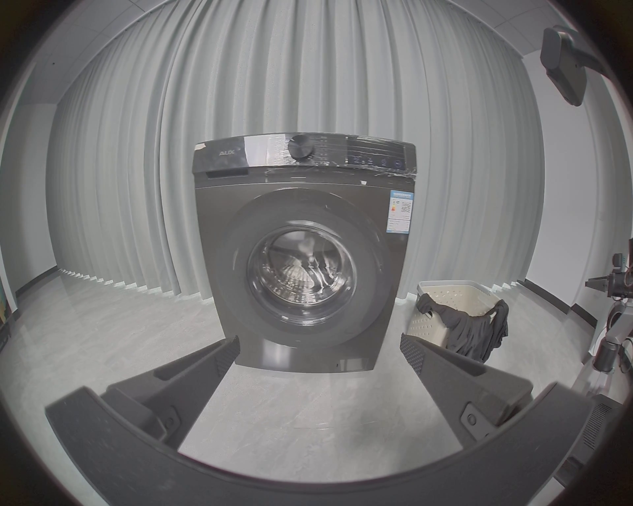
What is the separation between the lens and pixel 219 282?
446 millimetres

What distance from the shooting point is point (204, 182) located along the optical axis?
1.267 feet

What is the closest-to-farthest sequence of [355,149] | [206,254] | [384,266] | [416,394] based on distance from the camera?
[355,149]
[384,266]
[206,254]
[416,394]

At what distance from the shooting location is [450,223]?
100.9 centimetres

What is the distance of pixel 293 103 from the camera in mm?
753

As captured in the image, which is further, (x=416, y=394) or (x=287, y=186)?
(x=416, y=394)

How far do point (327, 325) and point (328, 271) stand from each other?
16.2 centimetres

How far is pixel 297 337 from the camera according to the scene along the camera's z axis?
500mm

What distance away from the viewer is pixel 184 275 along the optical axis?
1.026 meters

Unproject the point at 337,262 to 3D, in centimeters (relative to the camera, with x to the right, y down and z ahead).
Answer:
(5.8, 2.8, 46.5)

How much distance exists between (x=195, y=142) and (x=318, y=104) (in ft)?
2.421

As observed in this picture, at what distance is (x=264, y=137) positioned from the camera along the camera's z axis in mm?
356

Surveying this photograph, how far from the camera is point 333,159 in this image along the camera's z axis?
14.39 inches

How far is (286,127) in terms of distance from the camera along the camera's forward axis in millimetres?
767

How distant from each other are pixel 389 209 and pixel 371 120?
78.8cm

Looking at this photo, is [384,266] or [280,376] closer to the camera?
[384,266]

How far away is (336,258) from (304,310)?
219 millimetres

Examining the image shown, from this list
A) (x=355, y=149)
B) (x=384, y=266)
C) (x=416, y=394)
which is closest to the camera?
(x=355, y=149)

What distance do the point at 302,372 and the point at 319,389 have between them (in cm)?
9.8

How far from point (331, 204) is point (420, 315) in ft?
1.984

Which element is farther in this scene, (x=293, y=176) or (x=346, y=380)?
(x=346, y=380)

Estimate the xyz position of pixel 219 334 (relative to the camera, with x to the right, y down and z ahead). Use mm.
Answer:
(-521, 443, 794)

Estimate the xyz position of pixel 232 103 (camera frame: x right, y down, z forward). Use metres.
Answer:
(-0.488, -0.866, 0.737)
